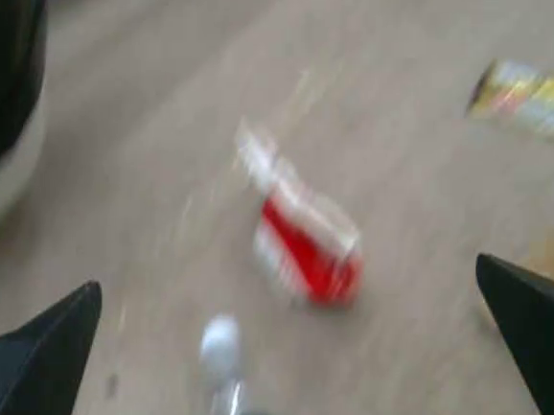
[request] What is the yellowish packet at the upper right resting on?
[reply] A greyish-beige surface
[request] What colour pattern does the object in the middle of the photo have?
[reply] It has blurry patches of red and white.
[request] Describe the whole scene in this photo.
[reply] A blurry view looks down at a greyish-beige surface with a few scattered items, including a red and white object in the middle and a yellowish packet at the upper right. A pale, rounded object with a shiny part is near the bottom, and a dark object with a light lower part is at the upper left. Dark gripper fingers show at the lower left and right edges.
[request] Quick one: depth of the point located at (307, 238)? Roughly is fine.
[reply] About 16 inches
